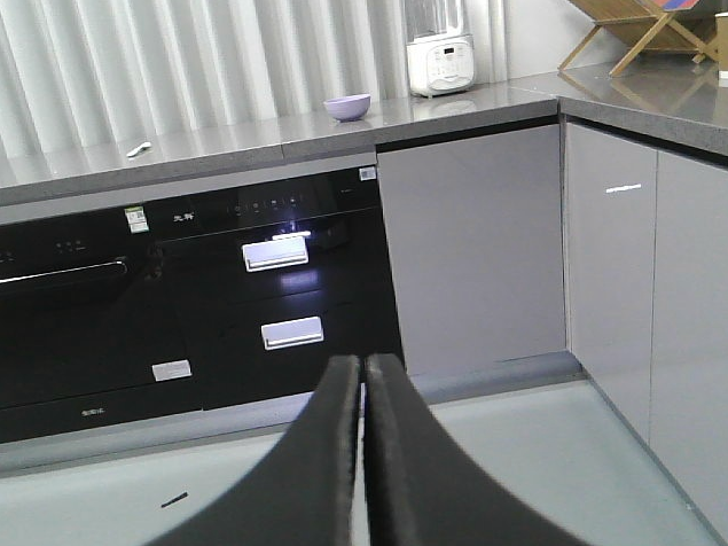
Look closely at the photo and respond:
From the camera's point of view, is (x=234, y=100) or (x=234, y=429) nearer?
(x=234, y=429)

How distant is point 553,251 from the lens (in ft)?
5.093

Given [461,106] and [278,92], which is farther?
[278,92]

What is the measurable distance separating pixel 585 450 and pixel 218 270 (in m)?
1.030

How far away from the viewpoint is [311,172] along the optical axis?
4.694ft

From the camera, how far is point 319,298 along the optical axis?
1568 mm

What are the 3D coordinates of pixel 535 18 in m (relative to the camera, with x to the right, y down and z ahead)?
(0.574, -0.849, 1.909)

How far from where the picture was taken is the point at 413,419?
0.092 m

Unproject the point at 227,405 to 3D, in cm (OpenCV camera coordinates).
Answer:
(-39.3, 38.3, 168.1)

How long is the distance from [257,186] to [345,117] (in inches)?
12.82

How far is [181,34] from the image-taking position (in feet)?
6.203

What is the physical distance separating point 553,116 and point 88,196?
3.787 feet

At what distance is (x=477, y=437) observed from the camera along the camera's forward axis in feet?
5.078

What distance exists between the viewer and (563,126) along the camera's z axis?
1404 mm

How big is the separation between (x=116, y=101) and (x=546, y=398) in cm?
168.1

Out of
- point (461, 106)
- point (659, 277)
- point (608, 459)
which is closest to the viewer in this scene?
point (659, 277)

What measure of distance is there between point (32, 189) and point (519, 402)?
139.2cm

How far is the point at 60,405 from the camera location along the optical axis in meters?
1.633

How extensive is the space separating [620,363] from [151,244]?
1171 mm

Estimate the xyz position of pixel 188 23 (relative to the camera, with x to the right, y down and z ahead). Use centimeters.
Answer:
(-58.2, -83.0, 190.3)

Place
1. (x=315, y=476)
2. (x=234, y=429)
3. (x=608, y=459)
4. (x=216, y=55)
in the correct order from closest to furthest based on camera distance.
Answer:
(x=315, y=476), (x=608, y=459), (x=234, y=429), (x=216, y=55)

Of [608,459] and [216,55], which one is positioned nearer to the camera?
[608,459]

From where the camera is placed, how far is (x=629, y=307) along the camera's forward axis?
1.233 meters
